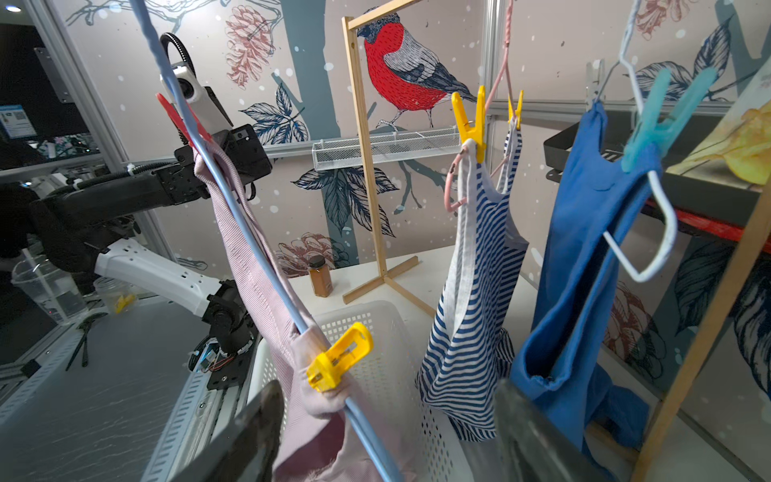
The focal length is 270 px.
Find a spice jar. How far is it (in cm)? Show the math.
Location: (317, 263)
Endpoints: (315, 255), (325, 297)
Size in the image = sqrt((325 - 315)^2 + (297 - 255)^2) = 43 px
True size ≈ 11.4 cm
Depth = focal length * true size / size in the image = 270 * 11.4 / 43 = 71.6 cm
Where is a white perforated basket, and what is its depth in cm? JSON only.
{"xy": [394, 146], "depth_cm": 79.9}
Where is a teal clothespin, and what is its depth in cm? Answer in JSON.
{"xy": [659, 133], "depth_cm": 15.8}
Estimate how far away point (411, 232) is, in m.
0.976
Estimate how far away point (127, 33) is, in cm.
61.4
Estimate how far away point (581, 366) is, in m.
0.255
